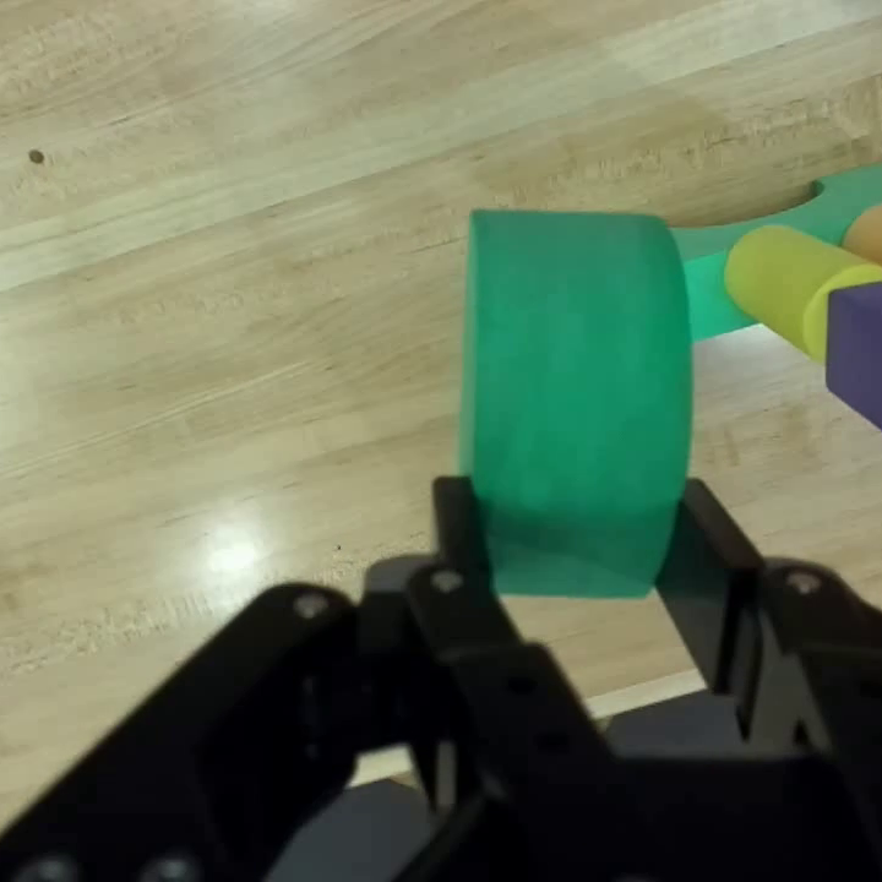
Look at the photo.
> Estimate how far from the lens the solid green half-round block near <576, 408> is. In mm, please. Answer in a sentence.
As far as I can tell, the solid green half-round block near <576, 408> is 154 millimetres from the camera.
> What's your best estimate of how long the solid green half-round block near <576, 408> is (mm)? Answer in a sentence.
The longest measurement of the solid green half-round block near <576, 408> is around 74 millimetres.
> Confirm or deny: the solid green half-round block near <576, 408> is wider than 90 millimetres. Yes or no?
no
